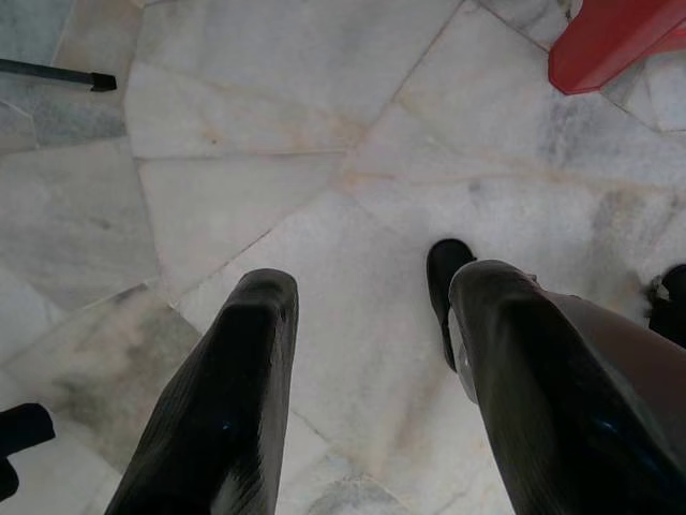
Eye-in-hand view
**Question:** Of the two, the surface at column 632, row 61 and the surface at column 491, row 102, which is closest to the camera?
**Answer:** surface at column 632, row 61

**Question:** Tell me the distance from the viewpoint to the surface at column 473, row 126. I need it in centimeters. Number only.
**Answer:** 61.6

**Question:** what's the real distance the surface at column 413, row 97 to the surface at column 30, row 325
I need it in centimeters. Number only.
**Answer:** 74.9

